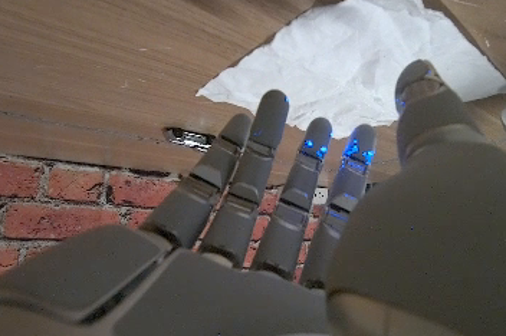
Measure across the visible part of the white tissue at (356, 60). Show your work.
Actual size ≈ 20.6 cm
Opposite edges: (214, 100), (459, 32)
Size in pixels = √((459 − 214)² + (100 − 32)²) = 254 px
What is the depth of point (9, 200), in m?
0.555
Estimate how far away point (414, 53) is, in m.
0.217
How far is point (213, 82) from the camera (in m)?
0.268
